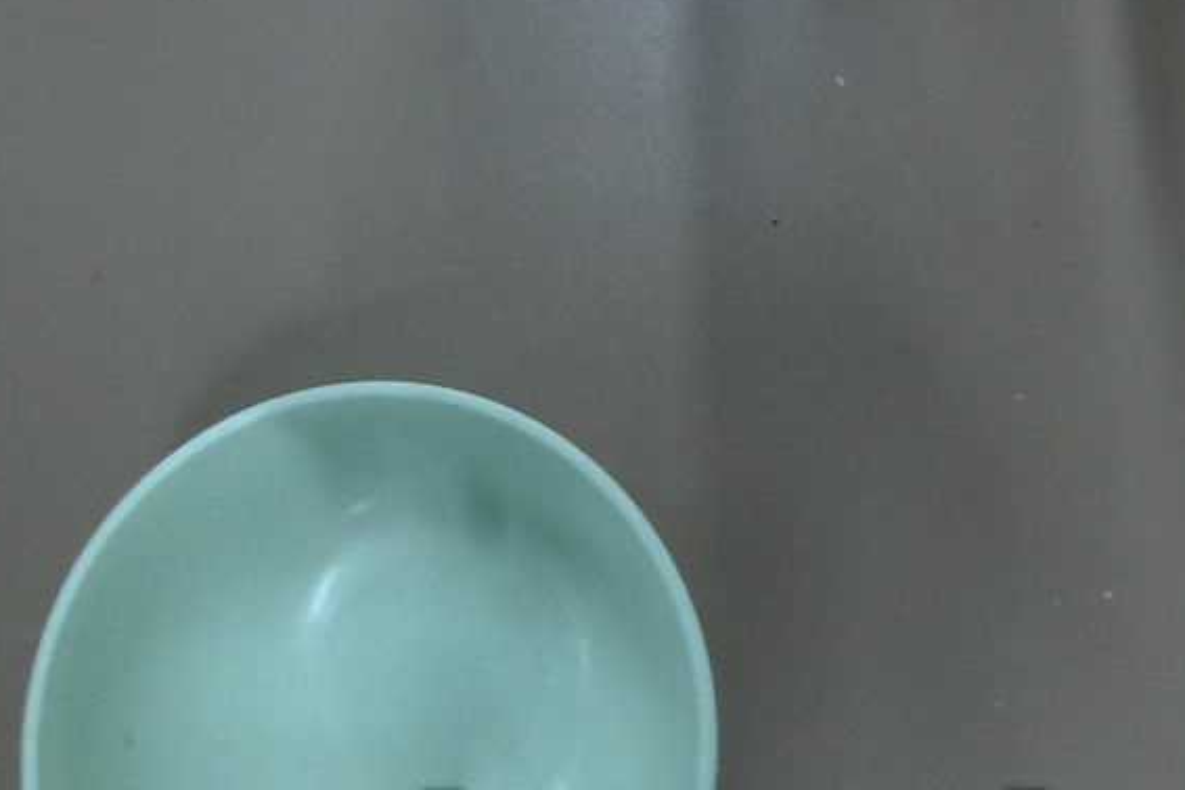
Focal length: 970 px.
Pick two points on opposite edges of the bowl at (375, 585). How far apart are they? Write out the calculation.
Physical size ≈ 12.2 cm
Edge pixels: (63, 585), (681, 585)
Size in the image = 681 − 63 = 618 px
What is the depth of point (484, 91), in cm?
26.7
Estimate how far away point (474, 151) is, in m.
0.264
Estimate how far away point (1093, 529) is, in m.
0.244
